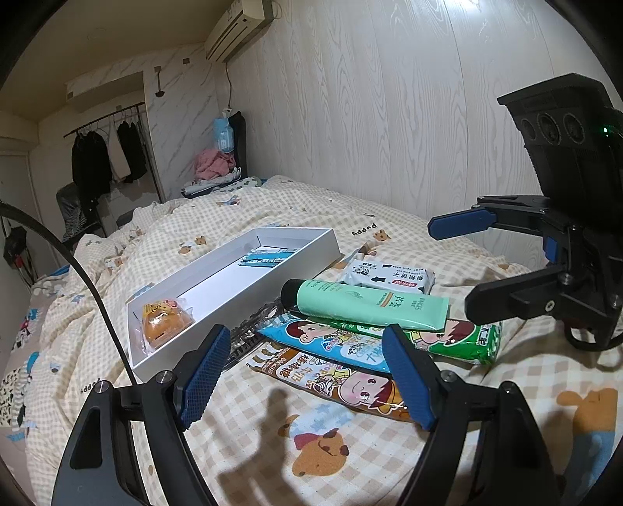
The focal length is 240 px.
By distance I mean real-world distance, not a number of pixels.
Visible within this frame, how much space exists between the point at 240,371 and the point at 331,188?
1.029 meters

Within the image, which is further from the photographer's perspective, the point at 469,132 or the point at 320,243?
the point at 469,132

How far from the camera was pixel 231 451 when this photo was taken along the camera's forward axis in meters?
0.107

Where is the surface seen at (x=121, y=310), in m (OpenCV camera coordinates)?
(-0.330, 0.079, 0.331)

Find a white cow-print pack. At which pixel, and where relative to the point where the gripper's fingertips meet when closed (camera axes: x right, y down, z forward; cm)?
[389, 274], offset (8.0, -2.6, 8.5)

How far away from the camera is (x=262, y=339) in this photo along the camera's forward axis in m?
0.191

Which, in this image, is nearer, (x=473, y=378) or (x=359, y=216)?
(x=473, y=378)

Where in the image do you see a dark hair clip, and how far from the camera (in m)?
(249, 335), 0.189 m

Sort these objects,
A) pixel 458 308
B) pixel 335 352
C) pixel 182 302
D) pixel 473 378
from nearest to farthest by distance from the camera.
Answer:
pixel 473 378 → pixel 335 352 → pixel 458 308 → pixel 182 302

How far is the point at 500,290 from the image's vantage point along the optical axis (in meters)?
0.070

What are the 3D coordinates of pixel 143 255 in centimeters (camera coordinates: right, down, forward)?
(-36.8, -2.4, 45.7)

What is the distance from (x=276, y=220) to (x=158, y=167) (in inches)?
72.62

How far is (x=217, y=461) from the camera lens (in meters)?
0.101

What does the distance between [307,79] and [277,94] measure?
0.284 metres

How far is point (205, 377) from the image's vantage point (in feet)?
0.262

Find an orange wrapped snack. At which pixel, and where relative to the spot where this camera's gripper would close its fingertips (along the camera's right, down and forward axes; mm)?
(166, 321), offset (-144, 23, 83)

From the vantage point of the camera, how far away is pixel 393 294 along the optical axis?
181 mm

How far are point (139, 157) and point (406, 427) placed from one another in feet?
7.977

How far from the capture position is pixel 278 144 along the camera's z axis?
1267mm

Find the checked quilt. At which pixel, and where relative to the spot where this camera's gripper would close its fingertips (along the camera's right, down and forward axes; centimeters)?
(351,448), offset (2.3, 5.8, -3.7)

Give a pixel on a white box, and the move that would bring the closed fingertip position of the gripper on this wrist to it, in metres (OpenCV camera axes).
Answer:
(312, 249), offset (0.008, -0.053, 0.136)

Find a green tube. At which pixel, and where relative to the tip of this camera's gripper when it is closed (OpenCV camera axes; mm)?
(370, 306), offset (48, -5, 38)

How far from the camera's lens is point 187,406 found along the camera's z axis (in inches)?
2.45
